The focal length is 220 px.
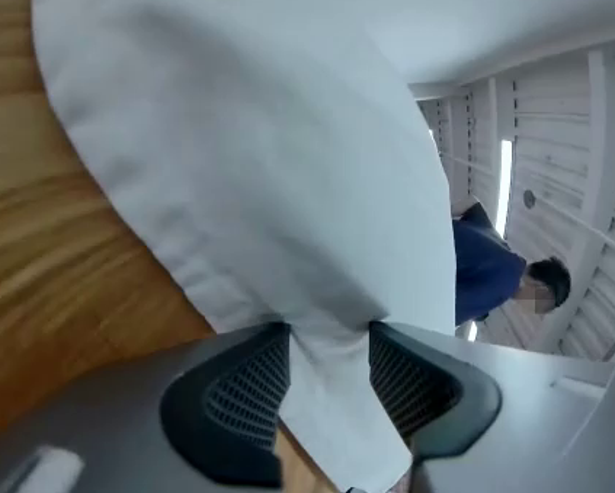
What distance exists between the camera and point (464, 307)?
69.9 centimetres

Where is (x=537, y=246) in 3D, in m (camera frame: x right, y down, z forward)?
(3.172, 0.110, 2.115)

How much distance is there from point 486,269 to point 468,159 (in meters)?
4.880

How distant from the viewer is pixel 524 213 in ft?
7.665

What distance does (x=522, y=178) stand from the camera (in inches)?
87.33

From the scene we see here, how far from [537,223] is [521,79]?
2.057 m

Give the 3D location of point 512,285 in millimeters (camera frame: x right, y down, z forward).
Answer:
(821, 189, 672)

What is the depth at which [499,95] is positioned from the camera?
6.529ft

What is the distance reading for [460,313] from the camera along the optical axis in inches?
27.78

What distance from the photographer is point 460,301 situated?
27.71 inches

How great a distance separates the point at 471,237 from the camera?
0.811m

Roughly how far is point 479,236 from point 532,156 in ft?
9.011

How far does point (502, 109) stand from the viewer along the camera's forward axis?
2082 millimetres

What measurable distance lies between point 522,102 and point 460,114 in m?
2.108
